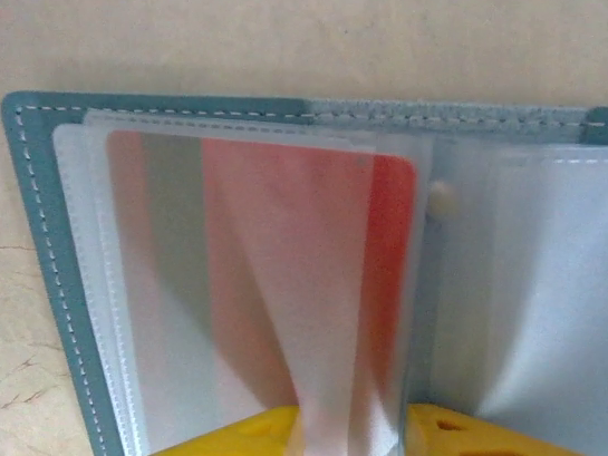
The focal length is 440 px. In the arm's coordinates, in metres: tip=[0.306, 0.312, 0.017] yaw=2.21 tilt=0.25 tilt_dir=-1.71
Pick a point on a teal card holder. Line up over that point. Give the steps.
Teal card holder: pixel (32, 216)
Going straight down, the gripper lands at: (357, 419)
Gap right in the picture ≈ -0.069 m
Gap up in the picture ≈ 0.044 m
Picture right, in the arm's axes = (cos(yaw), sin(yaw)) = (cos(2.21), sin(2.21)) = (-0.597, 0.803)
Picture up, in the arm's axes = (-sin(yaw), cos(yaw)) = (-0.803, -0.597)
Move = gap right × picture right + gap up × picture up = -0.069 × (-0.597, 0.803) + 0.044 × (-0.803, -0.597) = (0.006, -0.082) m
Goal = tip + move = (0.306, 0.312) + (0.006, -0.082) = (0.312, 0.230) m
Distance to move = √(0.006² + (-0.082)²) = 0.082 m
Already lined up (within 0.02 m)? 0.082 ≥ 0.02, so no
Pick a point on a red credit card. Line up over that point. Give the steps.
Red credit card: pixel (392, 251)
Going straight down, the gripper lands at: (357, 419)
Gap right in the picture ≈ 0.007 m
Gap up in the picture ≈ 0.038 m
Picture right, in the arm's axes = (cos(yaw), sin(yaw)) = (cos(2.21), sin(2.21)) = (-0.597, 0.803)
Picture up, in the arm's axes = (-sin(yaw), cos(yaw)) = (-0.803, -0.597)
Move = gap right × picture right + gap up × picture up = 0.007 × (-0.597, 0.803) + 0.038 × (-0.803, -0.597) = (-0.035, -0.017) m
Goal = tip + move = (0.306, 0.312) + (-0.035, -0.017) = (0.271, 0.295) m
Distance to move = √((-0.035)² + (-0.017)²) = 0.039 m
Already lined up (within 0.02 m)? 0.039 ≥ 0.02, so no
